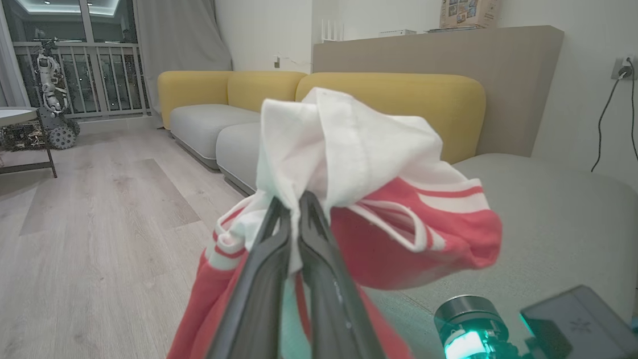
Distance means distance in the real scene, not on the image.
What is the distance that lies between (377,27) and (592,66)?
1320 millimetres

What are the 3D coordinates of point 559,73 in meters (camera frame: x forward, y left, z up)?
(1.274, -1.106, 0.486)

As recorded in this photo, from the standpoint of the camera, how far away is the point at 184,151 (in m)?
2.382

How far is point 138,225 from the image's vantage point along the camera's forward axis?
1.269 m

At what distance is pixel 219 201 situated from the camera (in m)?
1.530

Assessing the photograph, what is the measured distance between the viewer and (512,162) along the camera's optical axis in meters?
1.126

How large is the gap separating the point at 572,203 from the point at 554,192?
64mm

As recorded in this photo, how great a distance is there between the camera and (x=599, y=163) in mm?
1231

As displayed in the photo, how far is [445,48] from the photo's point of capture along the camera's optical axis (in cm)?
144.3

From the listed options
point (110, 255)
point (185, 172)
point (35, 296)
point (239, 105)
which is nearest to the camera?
point (35, 296)

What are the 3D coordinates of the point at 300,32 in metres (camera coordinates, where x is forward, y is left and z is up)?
(2.329, 0.159, 1.274)

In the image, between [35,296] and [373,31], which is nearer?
[35,296]

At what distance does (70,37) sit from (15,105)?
38.52 inches

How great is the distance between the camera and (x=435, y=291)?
0.479 m

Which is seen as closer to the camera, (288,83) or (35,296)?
(35,296)

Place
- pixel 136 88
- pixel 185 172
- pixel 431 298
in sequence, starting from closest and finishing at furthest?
1. pixel 431 298
2. pixel 185 172
3. pixel 136 88

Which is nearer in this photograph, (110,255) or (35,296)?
(35,296)

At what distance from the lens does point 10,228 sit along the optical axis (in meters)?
1.178

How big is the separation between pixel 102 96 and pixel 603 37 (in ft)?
14.341

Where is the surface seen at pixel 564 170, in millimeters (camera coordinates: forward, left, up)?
(1051, -911, 33)

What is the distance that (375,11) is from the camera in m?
2.031

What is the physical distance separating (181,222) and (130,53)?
310.1cm

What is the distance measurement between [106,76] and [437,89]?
373.1cm
